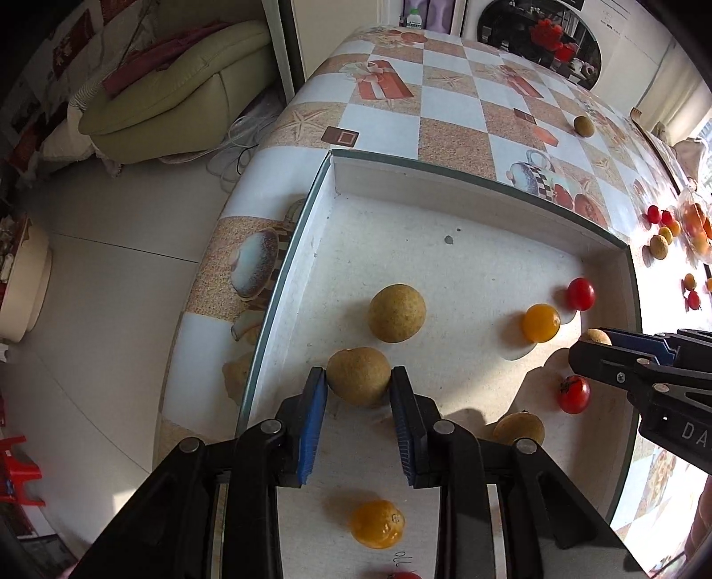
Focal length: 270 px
A string stretched from the white tray seen at column 450, row 267 to the round tan fruit seen at column 358, row 377 would measure 81 millimetres.
The camera is separated from the white tray seen at column 450, row 267 by 146 millimetres.
The segment joining the spot at pixel column 498, row 456 and the yellow tomato seen at column 541, row 322 has a length of 84 millimetres.
The spot at pixel column 367, row 192 is more remote from the camera than the yellow tomato seen at column 541, row 322 by 35 millimetres.
As the crow flies, the red tomato seen at column 581, row 293 to the spot at pixel column 562, row 330 is 25 millimetres.
From the lens, the red tomato seen at column 581, row 293 is about 125 millimetres away.
